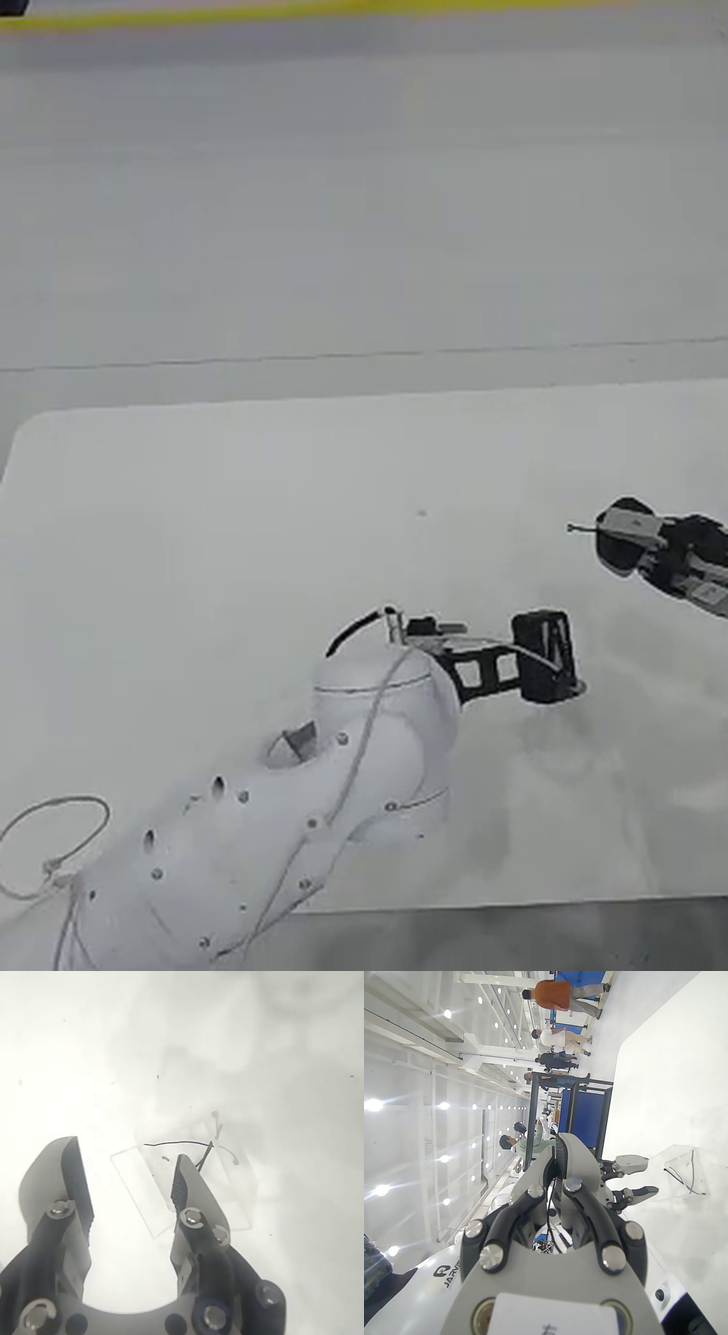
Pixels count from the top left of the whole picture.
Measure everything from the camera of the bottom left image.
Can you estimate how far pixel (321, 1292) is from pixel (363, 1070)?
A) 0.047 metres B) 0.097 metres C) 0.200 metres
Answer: C)
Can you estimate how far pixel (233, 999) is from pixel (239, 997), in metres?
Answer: 0.004 metres
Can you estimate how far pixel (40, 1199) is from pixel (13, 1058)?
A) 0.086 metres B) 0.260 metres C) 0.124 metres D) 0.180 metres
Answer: B)
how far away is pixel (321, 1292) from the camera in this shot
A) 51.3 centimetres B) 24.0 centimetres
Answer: B)
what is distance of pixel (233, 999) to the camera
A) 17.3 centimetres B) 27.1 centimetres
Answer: A)
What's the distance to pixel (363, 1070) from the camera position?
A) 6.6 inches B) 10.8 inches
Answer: A)
